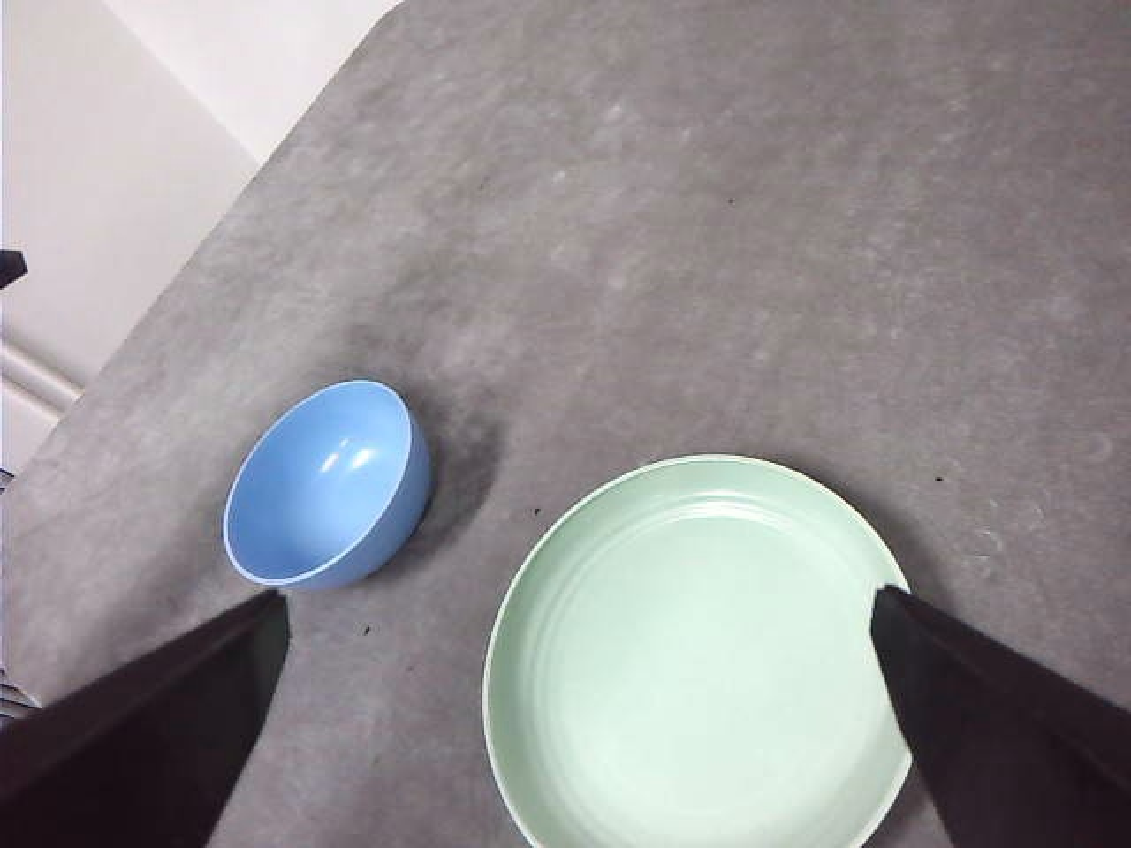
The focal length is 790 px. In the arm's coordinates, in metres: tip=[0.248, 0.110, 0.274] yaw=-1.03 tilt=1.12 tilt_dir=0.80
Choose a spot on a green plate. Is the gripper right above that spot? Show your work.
Green plate: pixel (684, 693)
Where the gripper would land: below the image
Offset right in the image ≈ -0.070 m
Offset up in the image ≈ 0.078 m
Image right, in the arm's axes = (cos(yaw), sin(yaw)) = (cos(-1.03), sin(-1.03)) = (0.515, -0.857)
Image up, in the arm's axes = (-sin(yaw), cos(yaw)) = (0.857, 0.515)
Move = offset right · image right + offset up · image up = -0.070 · (0.515, -0.857) + 0.078 · (0.857, 0.515) = (0.031, 0.100) m
Target = tip + move = (0.248, 0.110) + (0.031, 0.100) = (0.279, 0.210) m
Distance to move = √(0.031² + 0.100²) = 0.105 m
Lined up (within 0.02 m)? 0.105 ≥ 0.02, so no
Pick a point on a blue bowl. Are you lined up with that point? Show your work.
Blue bowl: pixel (331, 486)
Where the gripper would land: below the image
Offset right in the image ≈ -0.297 m
Offset up in the image ≈ 0.246 m
Image right, in the arm's axes = (cos(yaw), sin(yaw)) = (cos(-1.03), sin(-1.03)) = (0.515, -0.857)
Image up, in the arm's axes = (-sin(yaw), cos(yaw)) = (0.857, 0.515)
Move = offset right · image right + offset up · image up = -0.297 · (0.515, -0.857) + 0.246 · (0.857, 0.515) = (0.058, 0.381) m
Target = tip + move = (0.248, 0.110) + (0.058, 0.381) = (0.306, 0.491) m
Distance to move = √(0.058² + 0.381²) = 0.385 m
Lined up (within 0.02 m)? 0.385 ≥ 0.02, so no
